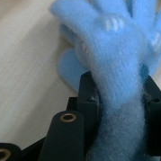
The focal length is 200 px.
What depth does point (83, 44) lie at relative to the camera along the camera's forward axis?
0.091 meters

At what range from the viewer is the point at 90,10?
0.094 m

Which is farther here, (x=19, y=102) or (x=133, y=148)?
(x=19, y=102)

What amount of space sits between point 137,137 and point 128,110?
11 mm

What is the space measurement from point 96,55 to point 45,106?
5.3 centimetres

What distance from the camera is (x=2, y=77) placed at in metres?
0.122

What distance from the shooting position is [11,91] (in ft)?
0.394

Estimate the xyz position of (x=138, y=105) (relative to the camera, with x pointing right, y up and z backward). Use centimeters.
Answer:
(2.4, -1.0, -7.9)

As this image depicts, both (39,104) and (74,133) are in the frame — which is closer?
(74,133)

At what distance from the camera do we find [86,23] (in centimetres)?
8.9

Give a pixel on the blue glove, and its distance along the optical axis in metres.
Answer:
(118, 42), 0.084 metres

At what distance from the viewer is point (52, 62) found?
131mm

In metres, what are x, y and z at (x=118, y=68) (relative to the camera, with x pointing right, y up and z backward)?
(0.016, 0.005, -0.083)

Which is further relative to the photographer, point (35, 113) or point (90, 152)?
point (35, 113)

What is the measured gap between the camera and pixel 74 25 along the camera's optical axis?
0.300 ft

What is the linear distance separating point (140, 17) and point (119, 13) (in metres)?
0.011

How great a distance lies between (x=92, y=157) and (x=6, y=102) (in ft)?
0.214

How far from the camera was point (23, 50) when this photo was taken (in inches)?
5.13
